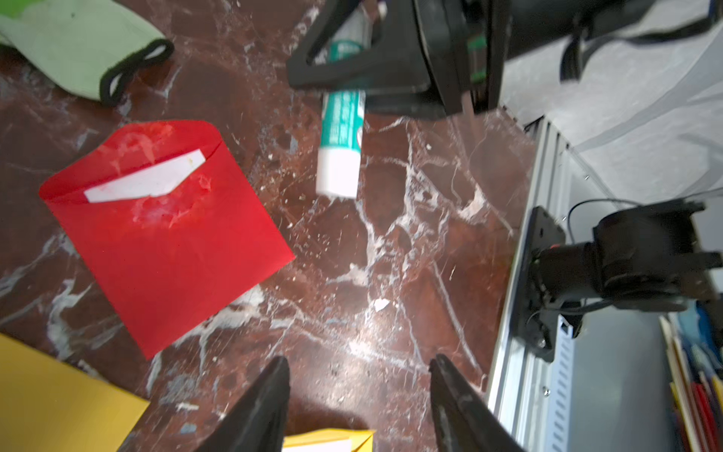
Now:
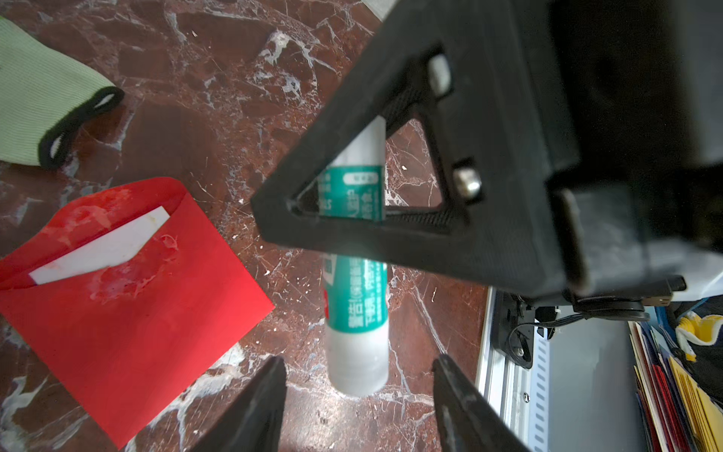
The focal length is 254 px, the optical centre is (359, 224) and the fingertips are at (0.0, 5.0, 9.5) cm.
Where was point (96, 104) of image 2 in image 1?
[150, 53]
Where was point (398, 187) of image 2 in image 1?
[421, 164]
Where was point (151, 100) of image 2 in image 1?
[197, 57]
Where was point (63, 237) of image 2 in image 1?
[115, 161]
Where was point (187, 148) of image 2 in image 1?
[225, 103]
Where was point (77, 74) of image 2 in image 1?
[136, 27]
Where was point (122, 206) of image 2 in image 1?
[166, 142]
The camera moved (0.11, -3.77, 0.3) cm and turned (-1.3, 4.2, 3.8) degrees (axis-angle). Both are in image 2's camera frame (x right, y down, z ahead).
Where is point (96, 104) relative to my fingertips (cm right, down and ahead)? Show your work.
Match in image 1: (150, 53)
Lens distortion: small, but non-square pixels can throw off triangulation
Estimated depth ≈ 17.4 cm
Right of the camera ≈ -18.1 cm
Down from the camera ≈ -7.8 cm
From the fingertips = (right, down, depth) - fingertips = (-18.1, -7.8, 17.4) - (0.0, 5.0, 9.5) = (-18.1, -12.8, 7.9) cm
Between the fingers? no
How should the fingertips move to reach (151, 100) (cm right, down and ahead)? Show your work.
Match in image 1: (197, 57)
Lens distortion: small, but non-square pixels can throw off triangulation
Estimated depth ≈ 20.6 cm
Right of the camera ≈ -16.9 cm
Down from the camera ≈ -9.5 cm
From the fingertips = (right, down, depth) - fingertips = (-16.9, -9.5, 20.6) - (0.0, 5.0, 9.5) = (-16.9, -14.5, 11.1) cm
Between the fingers? no
